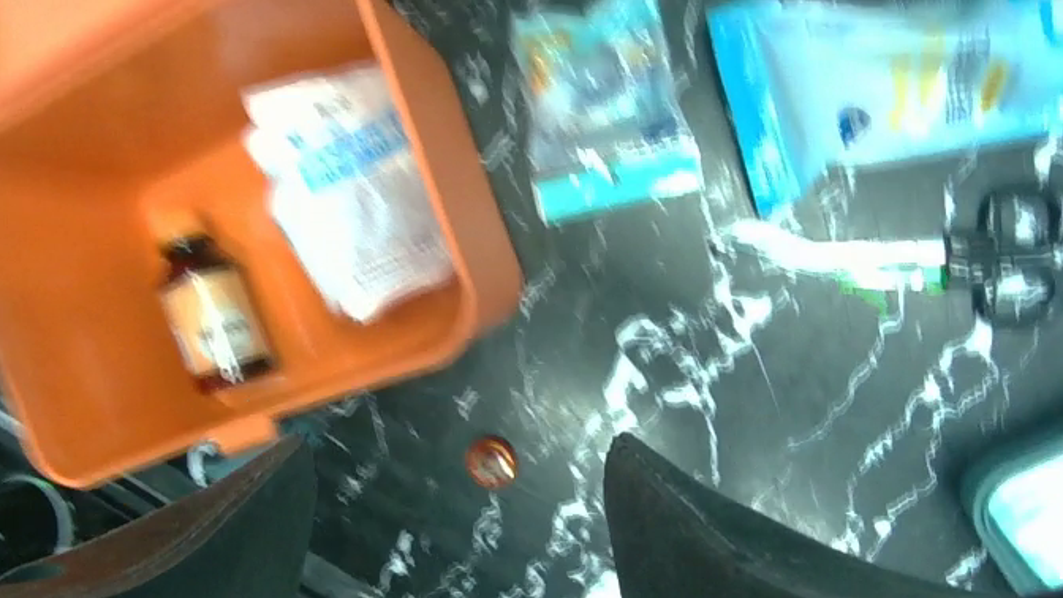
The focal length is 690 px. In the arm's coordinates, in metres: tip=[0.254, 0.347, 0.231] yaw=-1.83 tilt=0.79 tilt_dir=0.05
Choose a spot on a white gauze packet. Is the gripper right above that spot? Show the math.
White gauze packet: at (328, 144)
Where the gripper would land: (579, 343)
Error right in the picture ≈ -0.108 m
Error up in the picture ≈ 0.095 m
Picture right, in the arm's axes = (cos(yaw), sin(yaw)) = (cos(-1.83), sin(-1.83)) = (-0.256, -0.967)
Picture up, in the arm's axes = (-sin(yaw), cos(yaw)) = (0.967, -0.256)
Move = error right * picture right + error up * picture up = -0.108 * (-0.256, -0.967) + 0.095 * (0.967, -0.256) = (0.120, 0.080) m
Target = tip + move = (0.254, 0.347) + (0.120, 0.080) = (0.374, 0.427) m
Length of the move = sqrt(0.120^2 + 0.080^2) = 0.144 m
Lined up (within 0.02 m)? 0.144 >= 0.02, so no
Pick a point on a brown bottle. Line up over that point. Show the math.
Brown bottle: at (206, 299)
Where the gripper would land: (579, 343)
Error right in the picture ≈ -0.189 m
Error up in the picture ≈ 0.022 m
Picture right, in the arm's axes = (cos(yaw), sin(yaw)) = (cos(-1.83), sin(-1.83)) = (-0.256, -0.967)
Picture up, in the arm's axes = (-sin(yaw), cos(yaw)) = (0.967, -0.256)
Move = error right * picture right + error up * picture up = -0.189 * (-0.256, -0.967) + 0.022 * (0.967, -0.256) = (0.070, 0.177) m
Target = tip + move = (0.254, 0.347) + (0.070, 0.177) = (0.324, 0.524) m
Length of the move = sqrt(0.070^2 + 0.177^2) = 0.190 m
Lined up before moving (within 0.02 m)? 0.190 >= 0.02, so no
